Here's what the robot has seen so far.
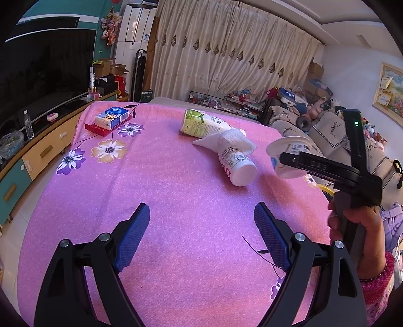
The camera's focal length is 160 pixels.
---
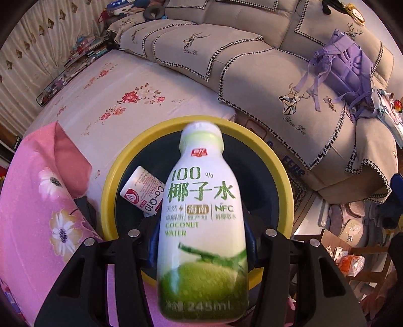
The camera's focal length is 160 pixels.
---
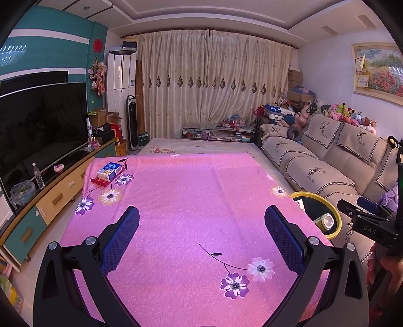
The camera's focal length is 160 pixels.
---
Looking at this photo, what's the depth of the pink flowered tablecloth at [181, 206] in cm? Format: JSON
{"answer_cm": 35.0}
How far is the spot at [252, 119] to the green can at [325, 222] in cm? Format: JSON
{"answer_cm": 277.4}
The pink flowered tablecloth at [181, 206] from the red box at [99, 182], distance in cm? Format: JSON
{"answer_cm": 25.9}
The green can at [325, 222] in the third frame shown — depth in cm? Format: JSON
{"answer_cm": 32.7}
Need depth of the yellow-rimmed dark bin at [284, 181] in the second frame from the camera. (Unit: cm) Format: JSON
{"answer_cm": 15.4}
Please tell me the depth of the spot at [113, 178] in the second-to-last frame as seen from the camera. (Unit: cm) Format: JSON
{"answer_cm": 16.1}
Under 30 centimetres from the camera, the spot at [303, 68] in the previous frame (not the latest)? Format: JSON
{"answer": false}
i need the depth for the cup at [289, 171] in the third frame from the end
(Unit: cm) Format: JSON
{"answer_cm": 22.9}
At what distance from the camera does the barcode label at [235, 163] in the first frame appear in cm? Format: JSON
{"answer_cm": 23.5}
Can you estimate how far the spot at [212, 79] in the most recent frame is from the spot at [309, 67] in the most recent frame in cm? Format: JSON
{"answer_cm": 191.9}
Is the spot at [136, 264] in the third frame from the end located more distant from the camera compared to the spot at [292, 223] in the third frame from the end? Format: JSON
{"answer": false}
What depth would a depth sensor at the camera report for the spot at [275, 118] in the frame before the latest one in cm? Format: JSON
{"answer_cm": 58.4}
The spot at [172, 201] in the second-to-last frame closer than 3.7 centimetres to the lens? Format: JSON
{"answer": false}
